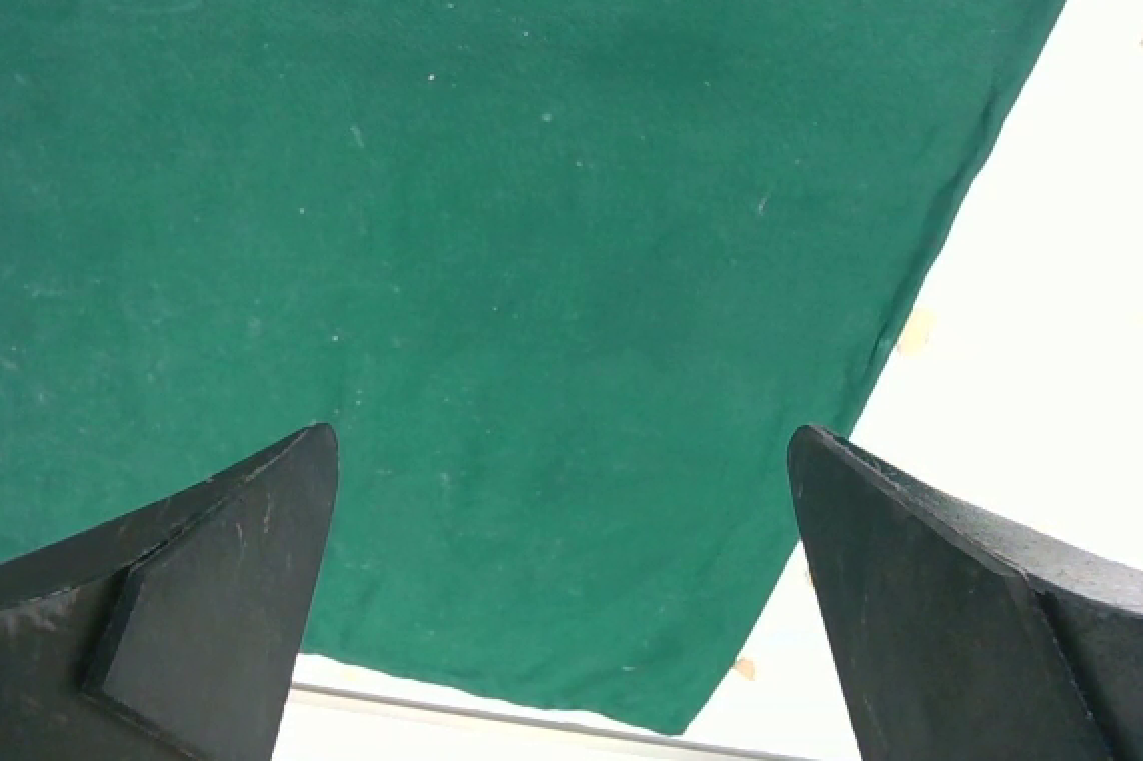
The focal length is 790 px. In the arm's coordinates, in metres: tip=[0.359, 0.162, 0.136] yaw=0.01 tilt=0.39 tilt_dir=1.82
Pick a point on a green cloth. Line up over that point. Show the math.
Green cloth: pixel (549, 169)
Going straight down, the gripper lands at: (600, 220)
Offset right in the image ≈ -0.017 m
Offset up in the image ≈ 0.016 m
Image right, in the arm's axes = (cos(yaw), sin(yaw)) = (cos(0.01), sin(0.01)) = (1.000, 0.010)
Image up, in the arm's axes = (-sin(yaw), cos(yaw)) = (-0.010, 1.000)
Move = offset right × image right + offset up × image up = -0.017 × (1.000, 0.010) + 0.016 × (-0.010, 1.000) = (-0.017, 0.016) m
New position = tip + move = (0.359, 0.162) + (-0.017, 0.016) = (0.342, 0.178) m
Distance to move = √((-0.017)² + 0.016²) = 0.023 m
Lined up to begin with (within 0.02 m)? 0.023 ≥ 0.02, so no
